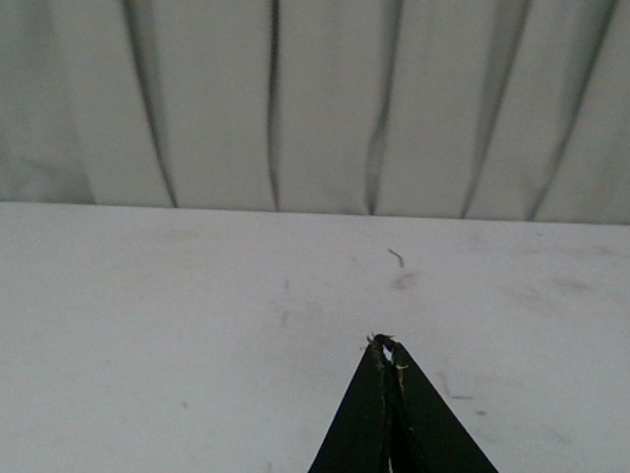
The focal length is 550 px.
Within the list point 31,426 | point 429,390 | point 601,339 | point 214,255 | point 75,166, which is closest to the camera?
point 429,390

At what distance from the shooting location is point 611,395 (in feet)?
1.462

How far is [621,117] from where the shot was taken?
550 mm

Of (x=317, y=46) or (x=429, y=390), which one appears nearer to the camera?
(x=429, y=390)

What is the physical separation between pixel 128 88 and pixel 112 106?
29 mm

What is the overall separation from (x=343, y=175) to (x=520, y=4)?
0.250 metres

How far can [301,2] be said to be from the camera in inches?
19.72

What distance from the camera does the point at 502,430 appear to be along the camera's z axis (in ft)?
1.356

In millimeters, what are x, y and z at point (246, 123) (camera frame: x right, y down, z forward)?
(-73, -120, 585)

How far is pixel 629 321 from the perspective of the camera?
0.521m

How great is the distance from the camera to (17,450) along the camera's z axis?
392mm

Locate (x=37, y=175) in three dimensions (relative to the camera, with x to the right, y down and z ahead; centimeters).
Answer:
(-32.9, -7.2, 65.7)

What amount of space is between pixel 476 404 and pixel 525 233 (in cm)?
28.2

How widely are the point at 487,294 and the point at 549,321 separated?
0.064 m

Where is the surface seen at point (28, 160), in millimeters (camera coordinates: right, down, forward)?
(-333, -88, 641)

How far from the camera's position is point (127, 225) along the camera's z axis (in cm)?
64.1

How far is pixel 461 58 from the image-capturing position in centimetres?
52.7

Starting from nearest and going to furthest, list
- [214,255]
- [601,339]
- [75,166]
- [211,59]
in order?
1. [601,339]
2. [211,59]
3. [214,255]
4. [75,166]

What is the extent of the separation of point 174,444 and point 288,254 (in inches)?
9.90

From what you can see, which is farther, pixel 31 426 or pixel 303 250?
pixel 303 250

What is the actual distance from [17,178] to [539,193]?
620mm

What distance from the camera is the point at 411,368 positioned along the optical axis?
90 millimetres

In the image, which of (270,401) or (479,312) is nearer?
(270,401)
